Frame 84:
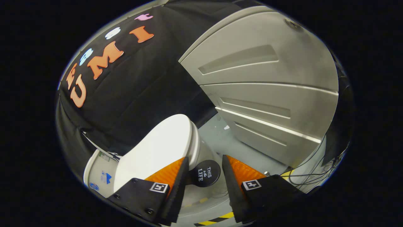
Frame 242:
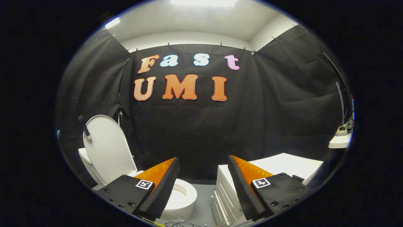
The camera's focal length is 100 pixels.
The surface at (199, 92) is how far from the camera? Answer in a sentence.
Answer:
The surface at (199, 92) sits about 111.6cm away.
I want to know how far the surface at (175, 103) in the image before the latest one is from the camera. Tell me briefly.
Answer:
About 105.9cm from the camera.
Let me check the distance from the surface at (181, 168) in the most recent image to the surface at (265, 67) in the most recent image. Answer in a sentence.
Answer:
I'd say 187.3cm.
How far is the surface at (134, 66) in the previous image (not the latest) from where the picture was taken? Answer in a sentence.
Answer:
It's about 64.9cm away.
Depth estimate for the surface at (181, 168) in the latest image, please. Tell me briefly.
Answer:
Close to 117.8cm.
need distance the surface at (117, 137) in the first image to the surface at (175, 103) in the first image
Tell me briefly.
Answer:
About 91.6cm.
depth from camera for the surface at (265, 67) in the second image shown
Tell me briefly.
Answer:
About 101.4cm from the camera.
